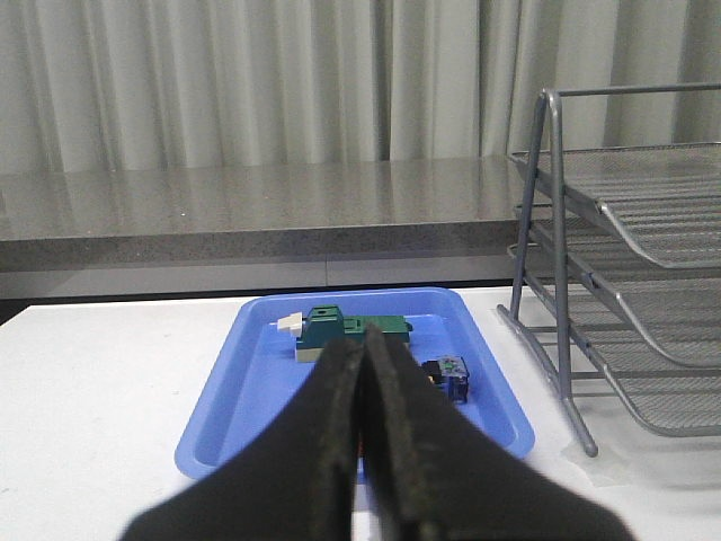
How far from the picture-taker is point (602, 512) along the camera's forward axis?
2.41 inches

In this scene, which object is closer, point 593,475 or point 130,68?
point 593,475

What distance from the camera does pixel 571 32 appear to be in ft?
4.117

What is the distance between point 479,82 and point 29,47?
3.316 feet

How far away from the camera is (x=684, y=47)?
4.045 ft

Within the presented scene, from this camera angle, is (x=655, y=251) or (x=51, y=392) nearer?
(x=655, y=251)

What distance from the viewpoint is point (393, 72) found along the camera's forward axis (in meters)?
1.241

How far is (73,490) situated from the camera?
412mm

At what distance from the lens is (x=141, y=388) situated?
1.798ft

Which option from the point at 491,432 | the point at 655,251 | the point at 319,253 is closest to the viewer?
the point at 655,251

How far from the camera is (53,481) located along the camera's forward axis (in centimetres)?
42.2

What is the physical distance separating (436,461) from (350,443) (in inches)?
0.75

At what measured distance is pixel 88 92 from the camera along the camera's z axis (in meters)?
1.271

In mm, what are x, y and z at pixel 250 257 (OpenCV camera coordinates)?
(-151, 16, 752)

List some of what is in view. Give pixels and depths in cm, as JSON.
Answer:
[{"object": "tray", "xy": [238, 395], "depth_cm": 51.2}]

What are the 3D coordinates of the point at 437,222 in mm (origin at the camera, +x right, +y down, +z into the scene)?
(102, -31, 736)

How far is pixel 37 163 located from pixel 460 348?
3.844ft
